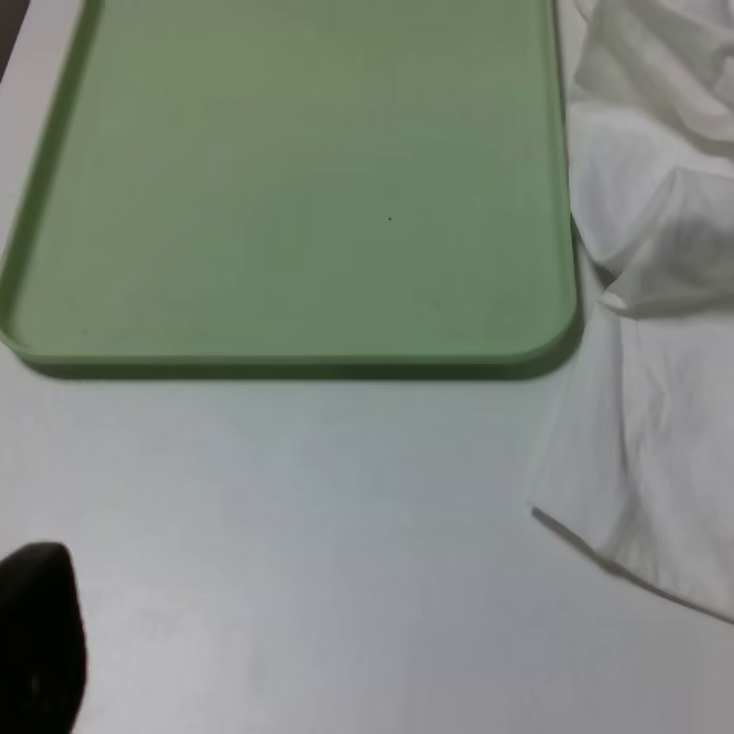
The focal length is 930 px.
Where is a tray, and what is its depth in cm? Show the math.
Location: (292, 184)
Edge pixels: (26, 188), (568, 188)
Size in pixels = 568 − 26 = 542 px
Actual size ≈ 26.6 cm
Distance = focal length × actual size / size in pixels = 930 × 26.6 / 542 = 45.6 cm
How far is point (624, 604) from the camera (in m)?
0.352
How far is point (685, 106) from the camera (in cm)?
47.4
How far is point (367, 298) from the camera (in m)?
0.427
